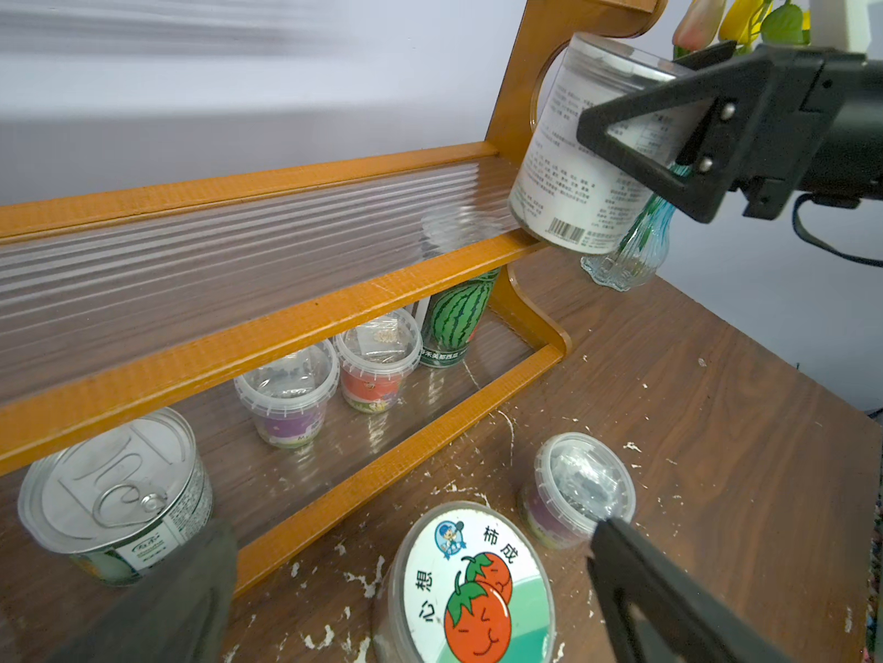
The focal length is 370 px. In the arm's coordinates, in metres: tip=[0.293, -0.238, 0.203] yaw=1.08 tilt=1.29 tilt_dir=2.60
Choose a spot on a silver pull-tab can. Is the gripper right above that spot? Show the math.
Silver pull-tab can: pixel (111, 493)
Going straight down, the gripper lands at: (352, 659)
Error right in the picture ≈ -0.135 m
Error up in the picture ≈ 0.049 m
Picture right, in the arm's axes = (cos(yaw), sin(yaw)) = (cos(1.08), sin(1.08)) = (0.471, 0.882)
Picture up, in the arm's axes = (-sin(yaw), cos(yaw)) = (-0.882, 0.471)
Move = error right × picture right + error up × picture up = -0.135 × (0.471, 0.882) + 0.049 × (-0.882, 0.471) = (-0.107, -0.096) m
Goal = tip + move = (0.293, -0.238) + (-0.107, -0.096) = (0.186, -0.334) m
Length of the move = √((-0.107)² + (-0.096)²) = 0.144 m
Lined up (within 0.02 m)? 0.144 ≥ 0.02, so no
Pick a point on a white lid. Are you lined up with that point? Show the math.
White lid: pixel (563, 172)
Going straight down, the gripper lands at: (352, 659)
Error right in the picture ≈ 0.088 m
Error up in the picture ≈ 0.186 m
Picture right, in the arm's axes = (cos(yaw), sin(yaw)) = (cos(1.08), sin(1.08)) = (0.471, 0.882)
Picture up, in the arm's axes = (-sin(yaw), cos(yaw)) = (-0.882, 0.471)
Move = error right × picture right + error up × picture up = 0.088 × (0.471, 0.882) + 0.186 × (-0.882, 0.471) = (-0.123, 0.165) m
Goal = tip + move = (0.293, -0.238) + (-0.123, 0.165) = (0.170, -0.073) m
Length of the move = √((-0.123)² + 0.165²) = 0.206 m
Lined up (within 0.02 m)? 0.206 ≥ 0.02, so no
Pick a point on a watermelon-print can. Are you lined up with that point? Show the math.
Watermelon-print can: pixel (457, 313)
Going straight down, the gripper lands at: (352, 659)
Error right in the picture ≈ 0.058 m
Error up in the picture ≈ 0.202 m
Picture right, in the arm's axes = (cos(yaw), sin(yaw)) = (cos(1.08), sin(1.08)) = (0.471, 0.882)
Picture up, in the arm's axes = (-sin(yaw), cos(yaw)) = (-0.882, 0.471)
Move = error right × picture right + error up × picture up = 0.058 × (0.471, 0.882) + 0.202 × (-0.882, 0.471) = (-0.151, 0.146) m
Goal = tip + move = (0.293, -0.238) + (-0.151, 0.146) = (0.142, -0.092) m
Length of the move = √((-0.151)² + 0.146²) = 0.210 m
Lined up (within 0.02 m)? 0.210 ≥ 0.02, so no
